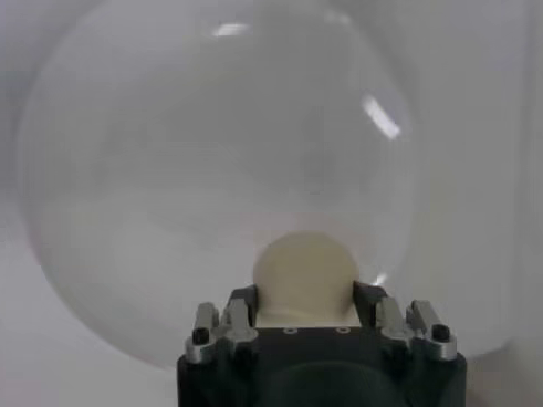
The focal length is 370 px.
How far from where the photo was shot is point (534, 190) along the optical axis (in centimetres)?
39.3

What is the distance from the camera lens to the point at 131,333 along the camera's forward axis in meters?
0.297

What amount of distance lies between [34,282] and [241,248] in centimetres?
15.8

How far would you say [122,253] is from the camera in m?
0.290

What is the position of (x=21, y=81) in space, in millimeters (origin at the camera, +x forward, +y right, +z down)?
(262, -173, -85)

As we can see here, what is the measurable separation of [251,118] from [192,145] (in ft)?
0.172

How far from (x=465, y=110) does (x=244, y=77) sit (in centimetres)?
22.9

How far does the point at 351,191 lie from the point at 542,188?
239 mm

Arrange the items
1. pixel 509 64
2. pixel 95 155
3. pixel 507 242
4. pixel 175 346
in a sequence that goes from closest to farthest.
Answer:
pixel 95 155 → pixel 175 346 → pixel 509 64 → pixel 507 242

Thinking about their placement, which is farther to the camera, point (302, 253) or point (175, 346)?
point (175, 346)

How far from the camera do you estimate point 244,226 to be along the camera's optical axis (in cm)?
31.4

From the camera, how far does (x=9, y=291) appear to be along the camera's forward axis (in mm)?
277

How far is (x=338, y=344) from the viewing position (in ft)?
0.504

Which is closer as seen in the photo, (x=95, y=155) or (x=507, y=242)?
(x=95, y=155)

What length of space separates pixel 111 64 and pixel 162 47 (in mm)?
38

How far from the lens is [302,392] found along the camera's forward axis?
12.6cm

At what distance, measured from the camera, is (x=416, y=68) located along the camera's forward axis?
0.340 m

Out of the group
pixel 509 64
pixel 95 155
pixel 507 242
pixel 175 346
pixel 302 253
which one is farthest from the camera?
pixel 507 242

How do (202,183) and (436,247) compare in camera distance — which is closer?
(202,183)

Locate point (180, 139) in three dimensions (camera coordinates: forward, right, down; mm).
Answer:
(291, -71, -50)

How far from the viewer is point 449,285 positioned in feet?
1.276

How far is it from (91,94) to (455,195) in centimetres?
34.5

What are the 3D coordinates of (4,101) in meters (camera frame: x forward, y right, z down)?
(0.261, -0.184, -0.071)
